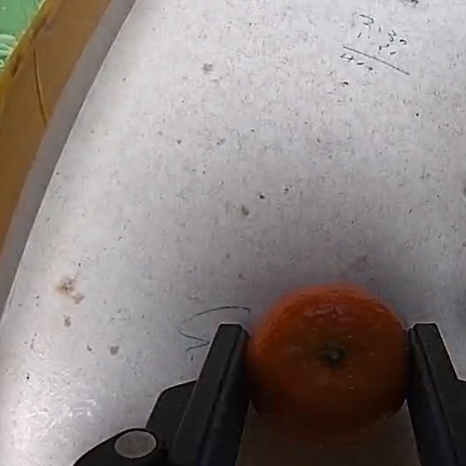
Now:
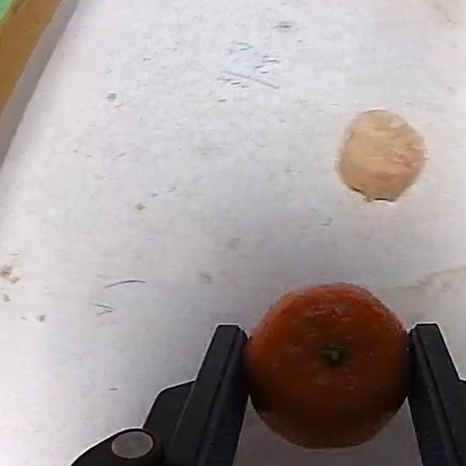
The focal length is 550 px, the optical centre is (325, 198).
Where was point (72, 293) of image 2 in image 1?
[155, 319]
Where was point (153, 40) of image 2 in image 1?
[258, 2]
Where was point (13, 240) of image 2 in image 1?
[78, 245]
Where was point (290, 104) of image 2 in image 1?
[423, 95]
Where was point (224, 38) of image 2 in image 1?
[342, 8]
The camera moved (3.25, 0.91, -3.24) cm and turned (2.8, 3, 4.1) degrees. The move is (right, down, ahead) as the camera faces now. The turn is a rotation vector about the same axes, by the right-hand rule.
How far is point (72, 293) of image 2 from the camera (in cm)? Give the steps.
Match in image 1: (155, 319)
Lens distortion: too large to triangulate
Estimated depth ≈ 15.4 cm
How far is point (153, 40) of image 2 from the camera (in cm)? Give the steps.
Match in image 1: (258, 2)
Lens distortion: too large to triangulate
Estimated depth ≈ 20.0 cm
